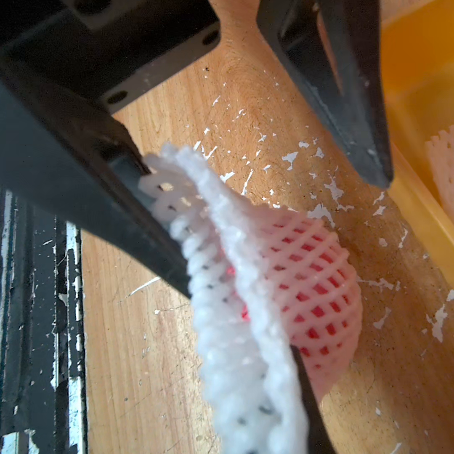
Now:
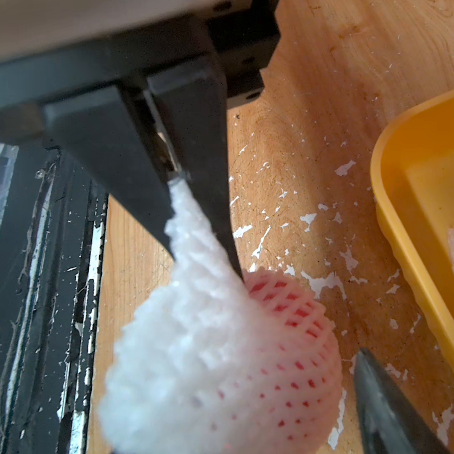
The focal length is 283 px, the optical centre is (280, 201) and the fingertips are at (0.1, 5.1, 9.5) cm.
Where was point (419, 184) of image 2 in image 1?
[397, 110]
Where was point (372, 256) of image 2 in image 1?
[356, 183]
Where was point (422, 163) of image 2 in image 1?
[397, 89]
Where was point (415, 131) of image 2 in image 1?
[388, 49]
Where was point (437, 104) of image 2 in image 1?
[406, 15]
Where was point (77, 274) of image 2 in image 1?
[54, 247]
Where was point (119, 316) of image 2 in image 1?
[106, 279]
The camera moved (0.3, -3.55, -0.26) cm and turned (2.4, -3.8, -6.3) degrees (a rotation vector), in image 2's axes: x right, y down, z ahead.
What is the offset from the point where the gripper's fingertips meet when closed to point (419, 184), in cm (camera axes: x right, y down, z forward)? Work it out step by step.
Same point in image 1: (397, 110)
Lens distortion: small, but non-square pixels can throw off triangulation
Depth by eye ≈ 22.7 cm
Right of the camera = (x − centre x) × depth ÷ focal length = (419 − 280) × 22.7 ÷ 283 = 11.1 cm
Down from the camera = (y − centre y) × depth ÷ focal length = (184 − 201) × 22.7 ÷ 283 = -1.4 cm
From the fingertips = (right, down, depth) − fingertips = (11.1, -1.4, 22.7) − (0.1, 5.1, 9.5) = (11.0, -6.5, 13.2) cm
Would closing now pinch that exact spot? no
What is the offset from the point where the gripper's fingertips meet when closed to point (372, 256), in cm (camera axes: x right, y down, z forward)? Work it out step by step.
Same point in image 1: (356, 183)
Lens distortion: small, but non-square pixels can throw off triangulation
Depth by eye ≈ 21.4 cm
Right of the camera ≈ 7.0 cm
Down from the camera ≈ 3.9 cm
From the fingertips = (right, down, depth) − fingertips = (7.0, 3.9, 21.4) − (0.1, 5.1, 9.5) = (6.9, -1.2, 11.9) cm
Would closing now pinch that exact spot? no
